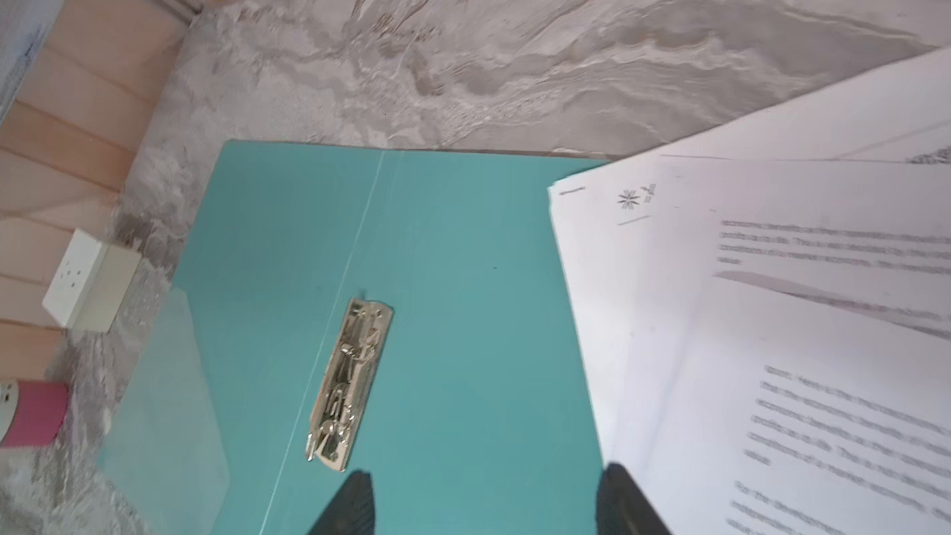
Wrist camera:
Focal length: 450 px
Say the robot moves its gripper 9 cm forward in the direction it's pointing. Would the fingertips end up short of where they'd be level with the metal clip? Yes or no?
yes
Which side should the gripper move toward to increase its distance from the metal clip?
right
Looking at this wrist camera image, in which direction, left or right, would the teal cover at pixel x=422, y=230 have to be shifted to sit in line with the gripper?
right
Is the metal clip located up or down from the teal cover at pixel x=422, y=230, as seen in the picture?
down
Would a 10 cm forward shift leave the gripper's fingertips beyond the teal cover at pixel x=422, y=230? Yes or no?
no
